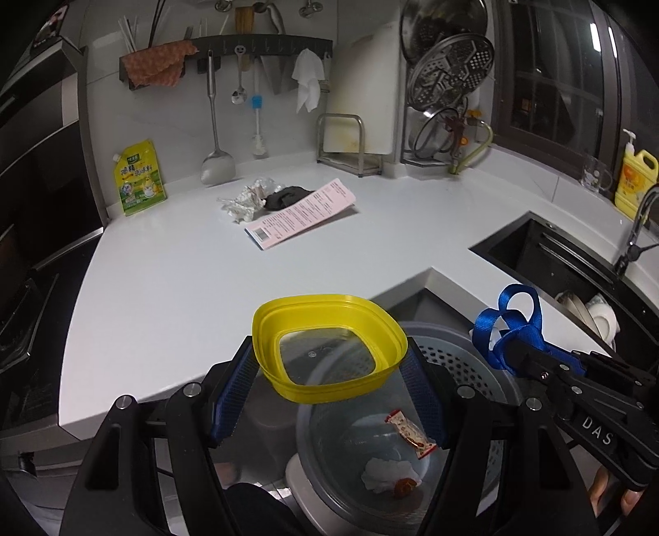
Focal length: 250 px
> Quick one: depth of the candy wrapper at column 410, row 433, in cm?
40.1 cm
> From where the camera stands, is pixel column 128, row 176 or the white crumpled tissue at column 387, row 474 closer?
the white crumpled tissue at column 387, row 474
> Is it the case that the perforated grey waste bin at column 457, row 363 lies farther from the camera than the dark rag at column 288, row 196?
nope
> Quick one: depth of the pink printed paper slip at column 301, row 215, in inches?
15.2 in
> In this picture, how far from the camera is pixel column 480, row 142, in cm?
64.8 cm
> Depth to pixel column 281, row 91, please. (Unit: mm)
573 mm
